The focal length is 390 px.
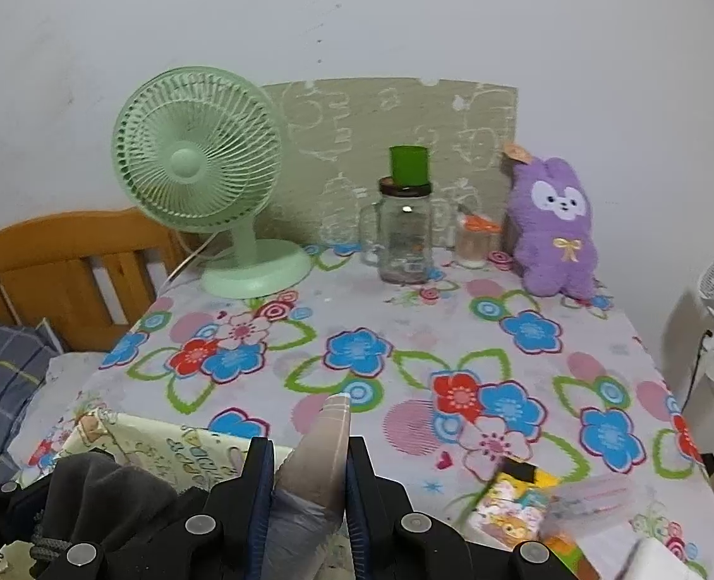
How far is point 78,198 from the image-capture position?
65.3 cm

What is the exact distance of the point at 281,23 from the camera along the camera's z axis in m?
0.50

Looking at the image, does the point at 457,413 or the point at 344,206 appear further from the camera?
the point at 344,206

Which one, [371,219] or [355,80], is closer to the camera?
[355,80]

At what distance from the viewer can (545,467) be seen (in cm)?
28.0

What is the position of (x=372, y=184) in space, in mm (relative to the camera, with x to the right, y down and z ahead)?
(28, -175, 627)

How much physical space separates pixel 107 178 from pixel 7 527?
741mm

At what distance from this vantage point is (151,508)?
9.1cm

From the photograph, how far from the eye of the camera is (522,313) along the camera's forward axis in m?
0.48

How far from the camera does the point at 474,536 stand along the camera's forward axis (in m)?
0.22

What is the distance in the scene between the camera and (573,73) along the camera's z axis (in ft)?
1.59

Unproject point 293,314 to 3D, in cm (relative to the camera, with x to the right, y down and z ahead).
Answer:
(-8.0, 3.1, 48.9)

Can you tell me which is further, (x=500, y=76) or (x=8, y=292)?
(x=8, y=292)

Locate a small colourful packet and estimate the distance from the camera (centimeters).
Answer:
[511, 507], 23.1 centimeters

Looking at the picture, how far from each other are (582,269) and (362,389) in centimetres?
37.0

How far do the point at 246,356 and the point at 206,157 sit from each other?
0.755 ft

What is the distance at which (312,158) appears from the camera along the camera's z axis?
0.61 m

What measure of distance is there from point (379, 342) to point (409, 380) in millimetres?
67
